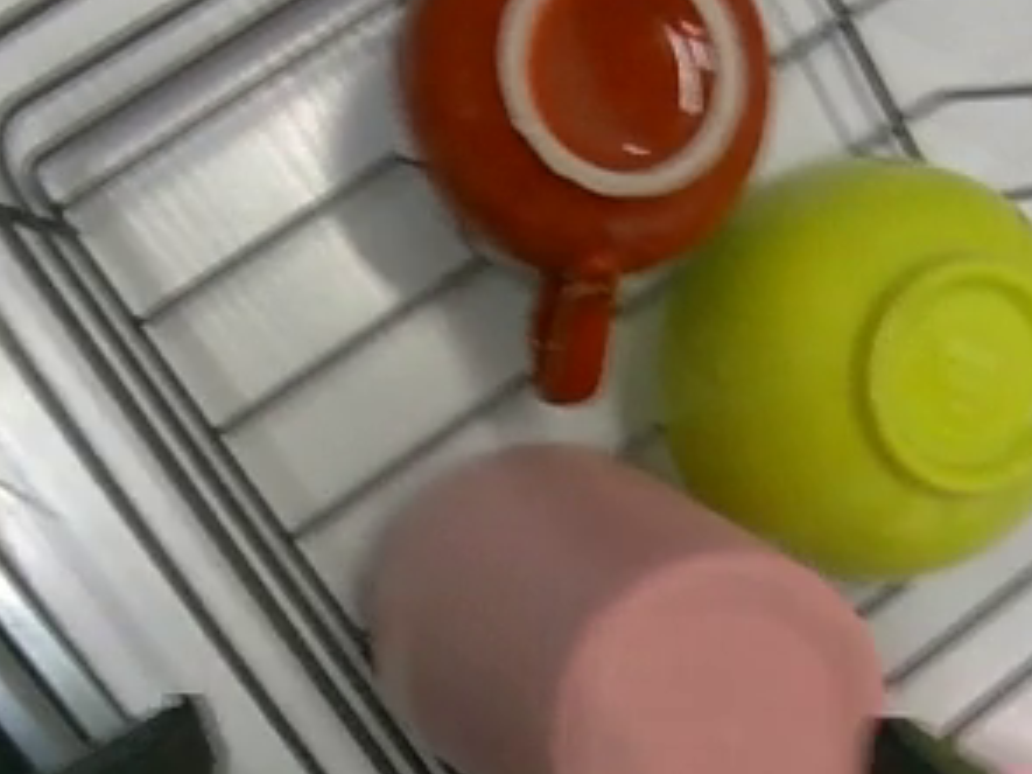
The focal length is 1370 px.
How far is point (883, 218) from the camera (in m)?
0.31
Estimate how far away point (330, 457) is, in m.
0.35
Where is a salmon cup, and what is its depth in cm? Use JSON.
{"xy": [613, 674], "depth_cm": 21.8}
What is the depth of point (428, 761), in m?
0.37
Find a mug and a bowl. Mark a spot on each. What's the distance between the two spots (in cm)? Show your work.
Mug: pixel (589, 71), depth ≈ 26.9 cm
Bowl: pixel (893, 376), depth ≈ 30.1 cm
Gap across the image ≈ 8.7 cm
Depth gap = 30.1 - 26.9 = 3.2 cm
Total distance = √(gap across the image² + depth gap²) = √(8.7² + 3.2²) = 9.3 cm
